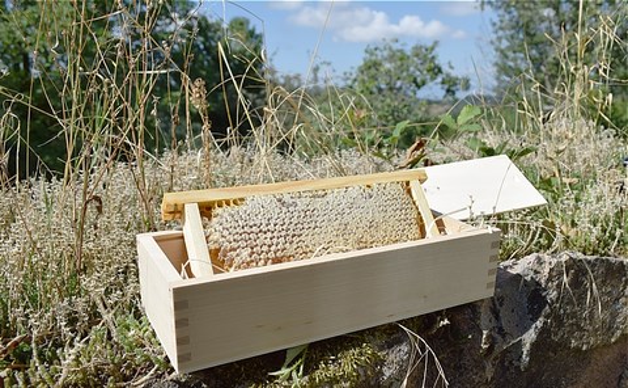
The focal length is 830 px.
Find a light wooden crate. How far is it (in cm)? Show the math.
Location: (305, 289)
Endpoints: (145, 310), (496, 265)
Span in pixels = √((496 - 145)² + (310 - 265)²) = 354 px
Physical span ≈ 23.5 cm
Distance from the camera = focal length × physical span / span in pixels = 830 × 23.5 / 354 = 55.1 cm
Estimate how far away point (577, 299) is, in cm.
73.1
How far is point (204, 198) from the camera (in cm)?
58.2
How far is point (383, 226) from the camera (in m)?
0.613
